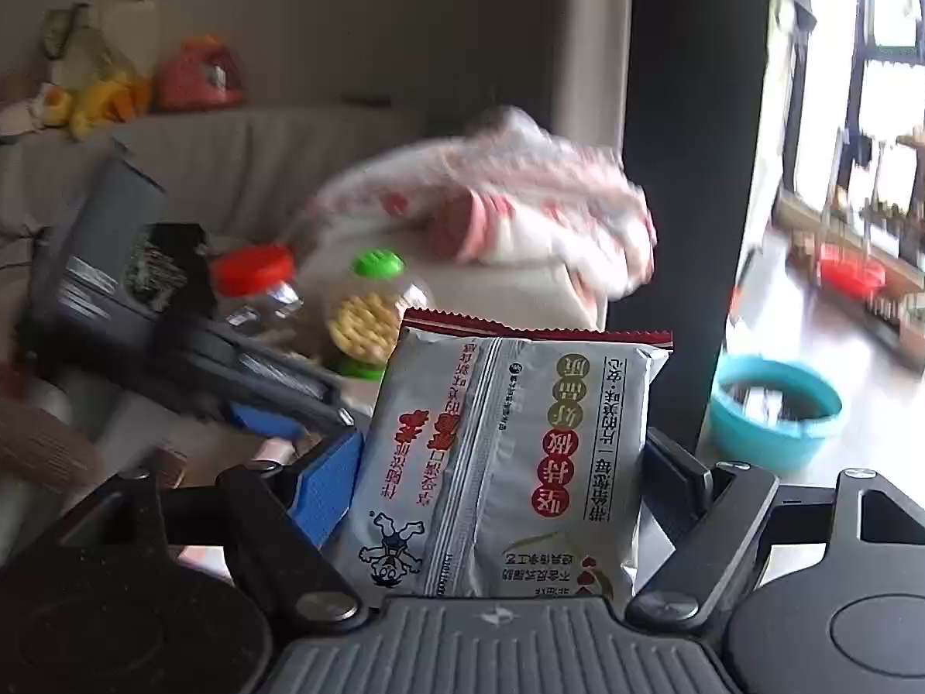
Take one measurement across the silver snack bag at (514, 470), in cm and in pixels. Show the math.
Actual size ≈ 6.3 cm
Opposite edges: (362, 456), (641, 483)
Apparent size = √((641 − 362)² + (483 − 456)²) = 280 px
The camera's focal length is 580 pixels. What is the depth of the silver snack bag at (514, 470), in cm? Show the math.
Distance from the camera = focal length × actual size / apparent size = 580 × 6.3 / 280 = 13.1 cm
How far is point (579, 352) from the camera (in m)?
0.139
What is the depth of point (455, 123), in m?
1.046
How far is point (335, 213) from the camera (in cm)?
55.3
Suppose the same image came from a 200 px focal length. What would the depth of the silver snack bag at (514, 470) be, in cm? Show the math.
Distance from the camera = focal length × actual size / apparent size = 200 × 6.3 / 280 = 4.5 cm
